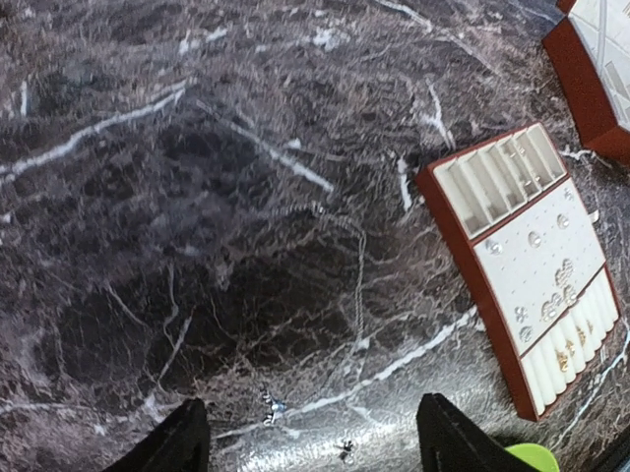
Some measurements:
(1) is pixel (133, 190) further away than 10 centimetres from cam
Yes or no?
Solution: yes
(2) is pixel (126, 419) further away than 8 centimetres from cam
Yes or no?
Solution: yes
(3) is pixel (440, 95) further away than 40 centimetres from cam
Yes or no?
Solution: no
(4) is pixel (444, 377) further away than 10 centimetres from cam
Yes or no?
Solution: yes
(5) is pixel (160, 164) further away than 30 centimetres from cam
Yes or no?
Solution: no
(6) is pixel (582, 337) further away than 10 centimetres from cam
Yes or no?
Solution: yes
